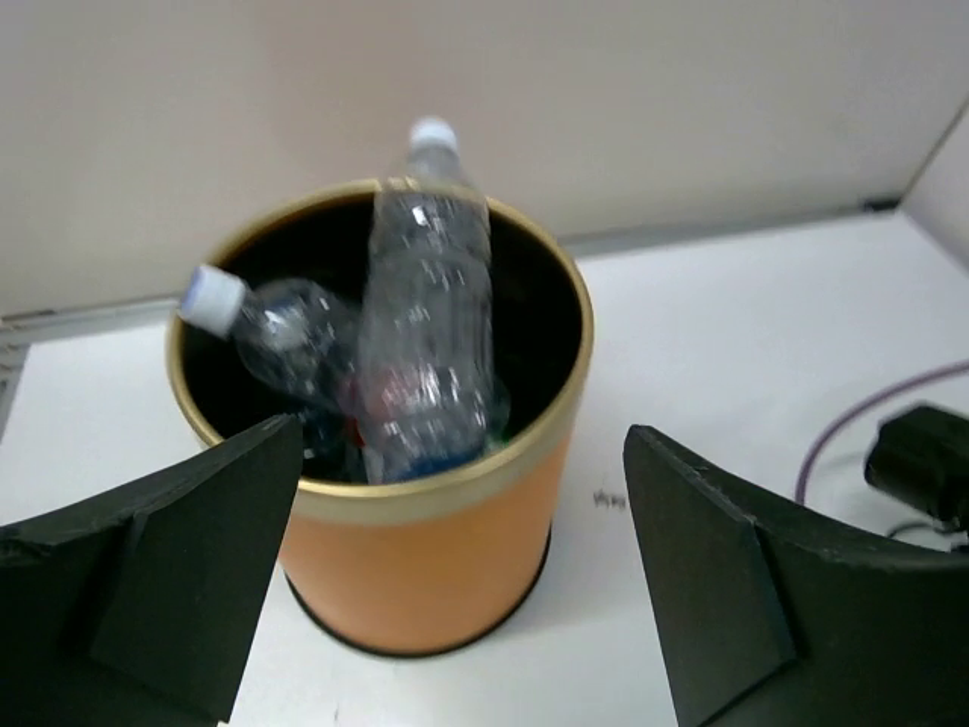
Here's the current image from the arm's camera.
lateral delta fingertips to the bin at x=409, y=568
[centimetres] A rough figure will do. 3 cm left
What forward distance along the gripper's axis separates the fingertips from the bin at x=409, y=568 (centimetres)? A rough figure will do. 3 cm
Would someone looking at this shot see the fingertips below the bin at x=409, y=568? no
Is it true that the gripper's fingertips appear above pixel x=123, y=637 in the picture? yes
